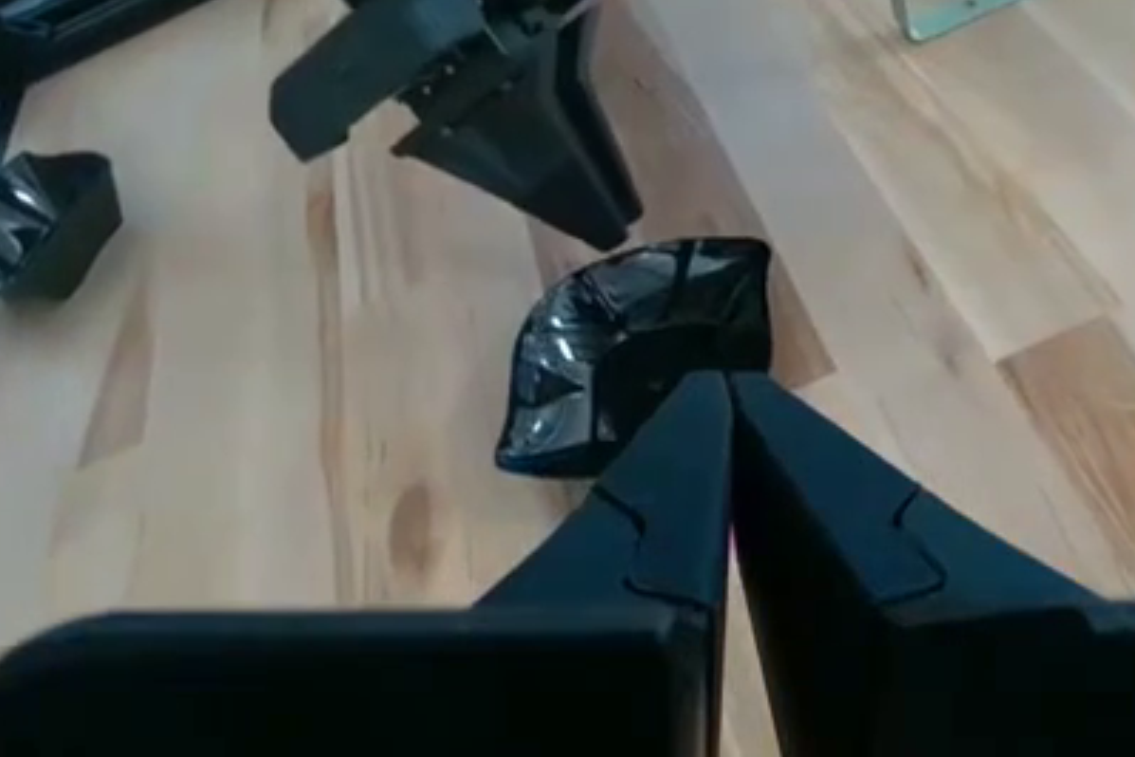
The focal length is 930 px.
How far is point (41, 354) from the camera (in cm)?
43.6
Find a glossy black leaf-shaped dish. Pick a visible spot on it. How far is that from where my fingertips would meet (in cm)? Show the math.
Where the fingertips would meet: pixel (737, 403), depth ≈ 10.9 cm
Glossy black leaf-shaped dish: pixel (652, 317), depth ≈ 30.1 cm
Ahead = object depth − fingertip depth = 30.1 − 10.9 = 19.2 cm
Right of the fingertips ≈ -0.9 cm
Down from the fingertips ≈ 0.5 cm
Straight-line distance = √(ahead² + right² + down²) = √(19.2² + (-0.9)² + 0.5²) = 19.2 cm
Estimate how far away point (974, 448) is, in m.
0.270
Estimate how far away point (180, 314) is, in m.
0.424
